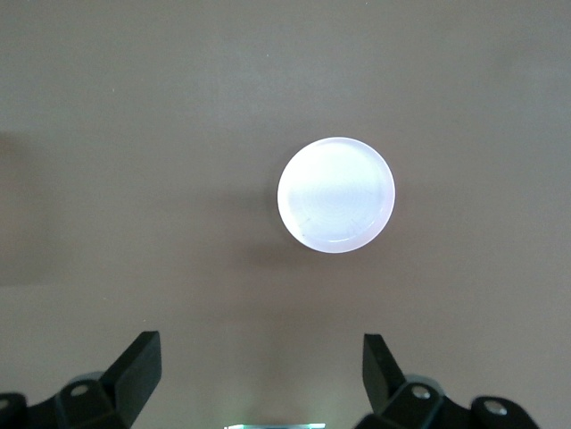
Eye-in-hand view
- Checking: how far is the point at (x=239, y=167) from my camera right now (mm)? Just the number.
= 552
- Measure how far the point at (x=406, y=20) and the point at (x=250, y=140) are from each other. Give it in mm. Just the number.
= 290
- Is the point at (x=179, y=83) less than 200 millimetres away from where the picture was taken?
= no
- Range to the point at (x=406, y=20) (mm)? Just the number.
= 501
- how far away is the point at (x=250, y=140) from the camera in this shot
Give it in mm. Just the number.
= 542
